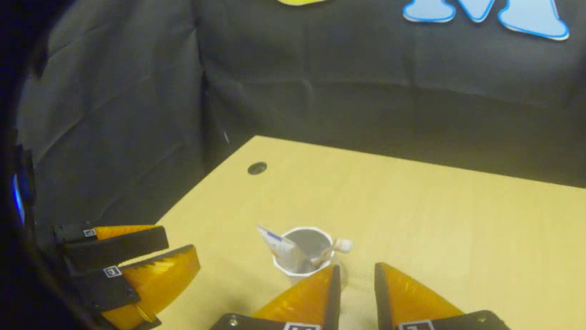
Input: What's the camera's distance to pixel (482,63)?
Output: 29 centimetres.
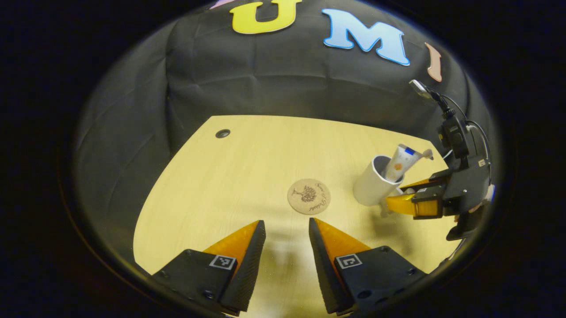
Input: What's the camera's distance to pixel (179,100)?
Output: 54 centimetres.
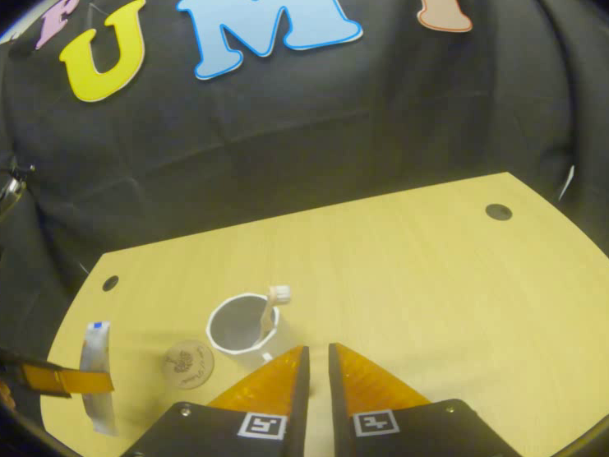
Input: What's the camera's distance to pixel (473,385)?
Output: 19 centimetres.
